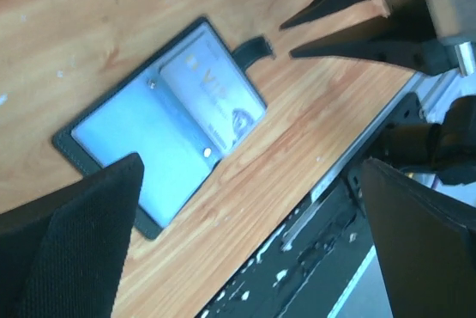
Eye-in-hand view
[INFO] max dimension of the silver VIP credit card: 8.7 cm
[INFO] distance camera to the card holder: 28.7 cm
